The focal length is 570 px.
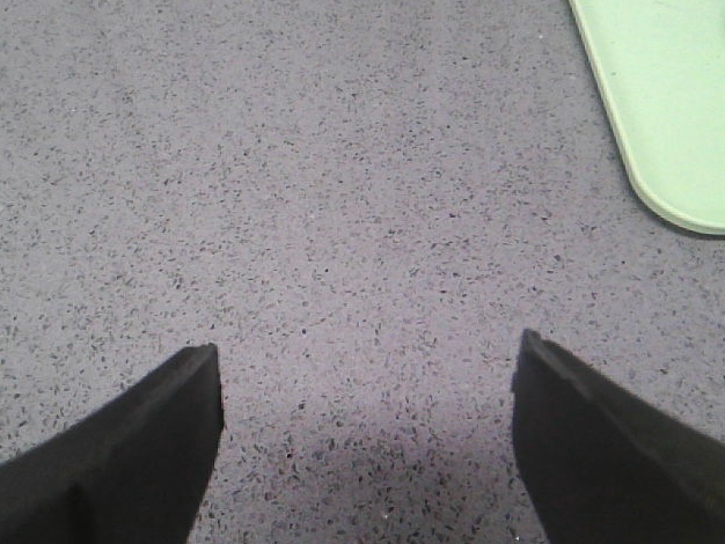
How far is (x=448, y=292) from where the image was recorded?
0.258 m

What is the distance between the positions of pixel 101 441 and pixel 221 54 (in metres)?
0.319

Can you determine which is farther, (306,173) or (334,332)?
(306,173)

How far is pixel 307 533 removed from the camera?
0.693 ft

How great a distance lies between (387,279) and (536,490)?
0.534 ft

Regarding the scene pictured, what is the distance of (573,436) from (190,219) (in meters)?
0.233

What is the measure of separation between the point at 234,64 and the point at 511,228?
0.196 metres

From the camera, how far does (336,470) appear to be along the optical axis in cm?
22.1

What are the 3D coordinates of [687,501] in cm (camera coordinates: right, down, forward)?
(3.7, 2.6, 6.7)

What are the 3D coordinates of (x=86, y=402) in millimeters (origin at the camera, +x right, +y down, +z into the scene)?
(-114, 54, 239)

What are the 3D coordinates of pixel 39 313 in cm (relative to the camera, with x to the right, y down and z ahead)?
(-14.6, 1.8, 26.1)

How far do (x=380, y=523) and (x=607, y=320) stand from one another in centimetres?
12.8

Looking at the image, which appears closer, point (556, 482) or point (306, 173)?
point (556, 482)

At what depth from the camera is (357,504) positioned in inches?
8.47

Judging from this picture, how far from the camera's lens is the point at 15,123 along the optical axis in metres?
0.324

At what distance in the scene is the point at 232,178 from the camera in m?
0.297

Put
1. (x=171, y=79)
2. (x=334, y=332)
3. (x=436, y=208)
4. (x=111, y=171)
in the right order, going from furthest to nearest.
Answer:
(x=171, y=79)
(x=111, y=171)
(x=436, y=208)
(x=334, y=332)

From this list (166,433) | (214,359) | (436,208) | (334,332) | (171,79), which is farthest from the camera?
(171,79)

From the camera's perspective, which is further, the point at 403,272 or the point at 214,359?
the point at 403,272

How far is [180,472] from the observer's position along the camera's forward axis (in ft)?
0.310

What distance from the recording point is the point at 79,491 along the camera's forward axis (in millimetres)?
67

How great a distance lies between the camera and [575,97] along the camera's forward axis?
318 millimetres
